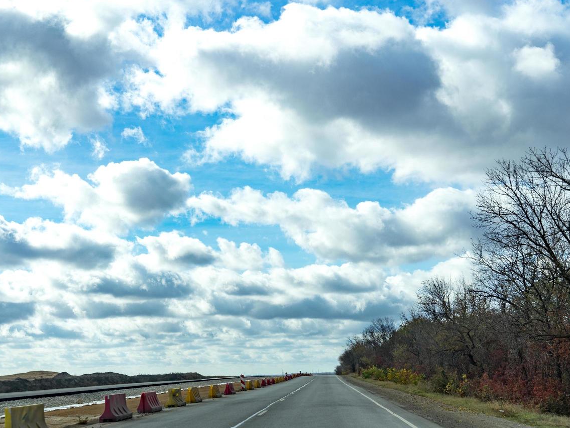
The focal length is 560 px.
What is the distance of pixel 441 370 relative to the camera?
4293 cm

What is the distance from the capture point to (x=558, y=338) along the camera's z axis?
67.9 ft

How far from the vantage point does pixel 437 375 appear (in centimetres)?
4334

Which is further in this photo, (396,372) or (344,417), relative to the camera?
(396,372)

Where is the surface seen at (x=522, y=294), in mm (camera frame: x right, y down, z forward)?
(11633, 3960, 26673)

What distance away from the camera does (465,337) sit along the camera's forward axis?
3874 cm

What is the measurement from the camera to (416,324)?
6536cm

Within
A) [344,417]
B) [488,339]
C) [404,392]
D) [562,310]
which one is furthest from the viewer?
[404,392]

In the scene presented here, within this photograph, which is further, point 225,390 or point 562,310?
point 225,390

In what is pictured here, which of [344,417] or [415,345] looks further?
[415,345]

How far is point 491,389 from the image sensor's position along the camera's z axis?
31015 mm

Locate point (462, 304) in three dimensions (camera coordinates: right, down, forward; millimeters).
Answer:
(13410, 6781, 41311)

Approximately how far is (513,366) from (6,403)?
3288cm

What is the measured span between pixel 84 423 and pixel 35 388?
55.3m

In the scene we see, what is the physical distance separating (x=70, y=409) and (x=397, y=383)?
126 feet

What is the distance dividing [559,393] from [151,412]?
16.9 m

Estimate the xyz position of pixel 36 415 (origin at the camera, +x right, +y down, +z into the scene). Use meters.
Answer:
(-6.69, 5.43, 15.38)

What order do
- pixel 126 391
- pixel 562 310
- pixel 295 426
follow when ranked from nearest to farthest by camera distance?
pixel 295 426, pixel 562 310, pixel 126 391

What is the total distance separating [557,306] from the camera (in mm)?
23517

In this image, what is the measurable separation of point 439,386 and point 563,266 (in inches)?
921

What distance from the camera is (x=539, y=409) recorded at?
2249cm

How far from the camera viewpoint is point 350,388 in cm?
4820

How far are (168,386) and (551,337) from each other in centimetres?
6114
